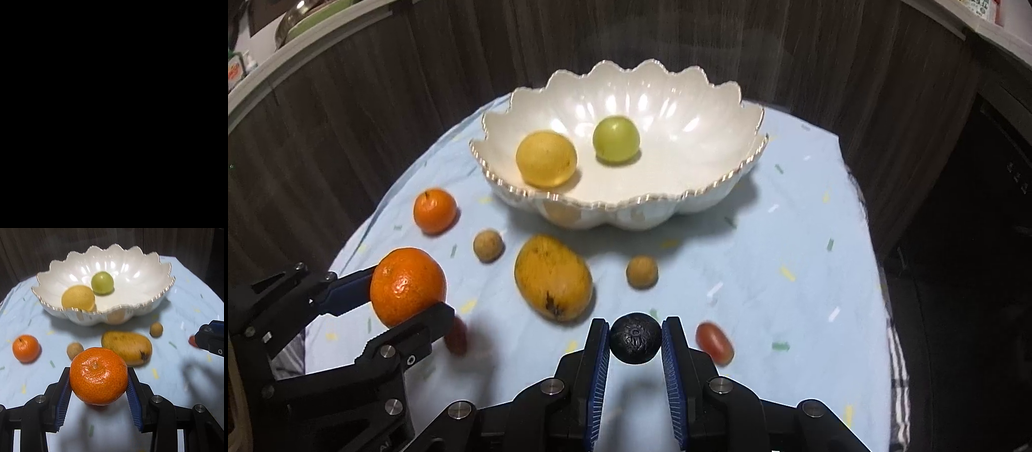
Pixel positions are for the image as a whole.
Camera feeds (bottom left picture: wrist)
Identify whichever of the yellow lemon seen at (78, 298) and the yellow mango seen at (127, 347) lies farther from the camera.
the yellow lemon
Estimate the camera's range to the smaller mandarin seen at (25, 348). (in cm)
20.9 cm
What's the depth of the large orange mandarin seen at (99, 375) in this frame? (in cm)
9.3 cm
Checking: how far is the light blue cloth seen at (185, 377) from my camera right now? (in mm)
174 mm
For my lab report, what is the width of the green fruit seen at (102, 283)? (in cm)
4.7 cm
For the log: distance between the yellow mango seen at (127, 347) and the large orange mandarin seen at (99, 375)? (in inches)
3.9 in
